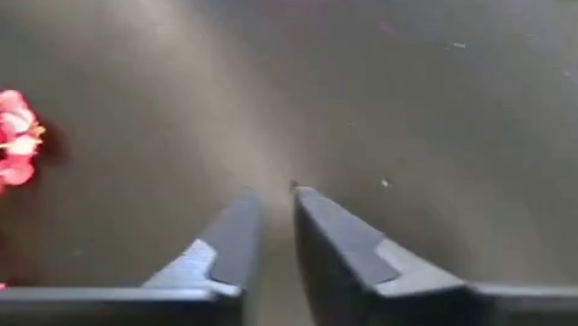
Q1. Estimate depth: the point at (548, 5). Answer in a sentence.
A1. The distance from the camera to the point at (548, 5) is 199mm.

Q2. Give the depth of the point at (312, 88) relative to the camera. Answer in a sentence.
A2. The point at (312, 88) sits 213mm from the camera.

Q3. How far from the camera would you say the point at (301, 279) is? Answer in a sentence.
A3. The point at (301, 279) is at a depth of 204mm.

